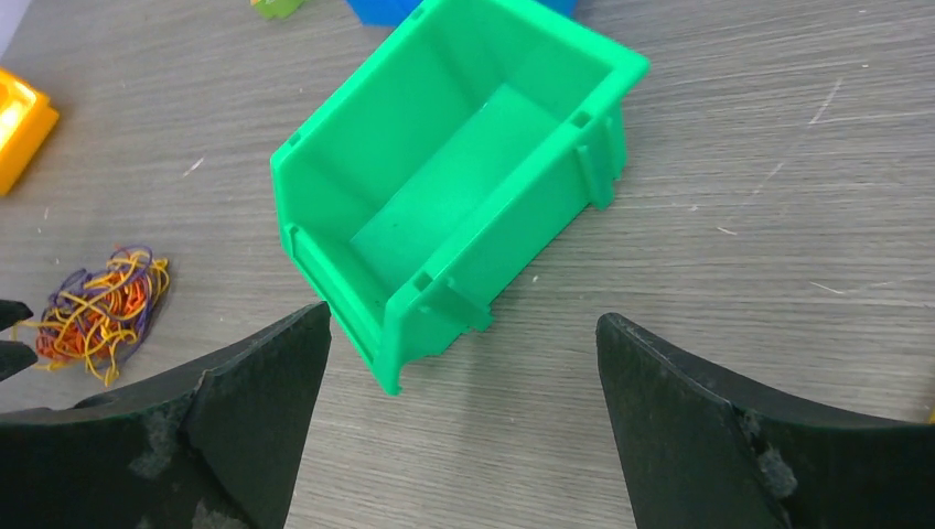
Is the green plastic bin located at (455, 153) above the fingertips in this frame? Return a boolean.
true
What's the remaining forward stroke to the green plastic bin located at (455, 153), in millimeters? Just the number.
163
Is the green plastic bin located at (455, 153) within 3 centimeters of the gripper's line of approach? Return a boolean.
false
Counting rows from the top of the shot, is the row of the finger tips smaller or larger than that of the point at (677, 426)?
smaller
